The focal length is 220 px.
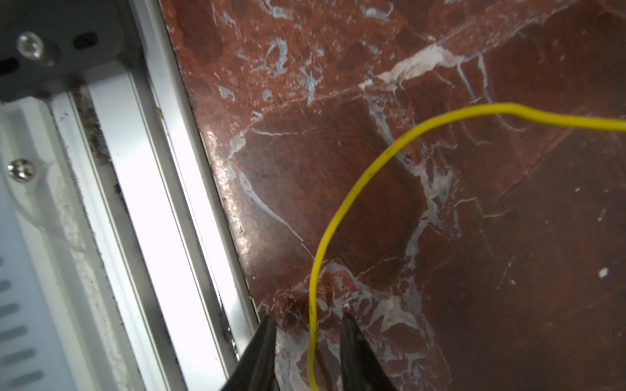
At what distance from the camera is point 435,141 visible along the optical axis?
0.365ft

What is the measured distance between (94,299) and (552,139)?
0.241m

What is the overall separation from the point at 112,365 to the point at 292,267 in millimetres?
99

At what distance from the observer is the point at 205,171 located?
4.30 inches

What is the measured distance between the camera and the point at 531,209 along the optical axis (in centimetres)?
11.4

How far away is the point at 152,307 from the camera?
0.362 feet

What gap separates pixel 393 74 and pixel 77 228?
0.169 meters

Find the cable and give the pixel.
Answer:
(341, 209)

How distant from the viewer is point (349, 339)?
75mm

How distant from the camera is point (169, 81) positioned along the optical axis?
10.6 cm

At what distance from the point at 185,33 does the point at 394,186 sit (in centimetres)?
12.4

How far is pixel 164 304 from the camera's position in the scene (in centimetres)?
11.0

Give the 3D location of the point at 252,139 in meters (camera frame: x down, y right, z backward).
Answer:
(-0.027, -0.026, -0.109)

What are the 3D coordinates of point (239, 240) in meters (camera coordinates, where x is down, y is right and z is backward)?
(0.020, -0.033, -0.110)

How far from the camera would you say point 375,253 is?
0.112 m
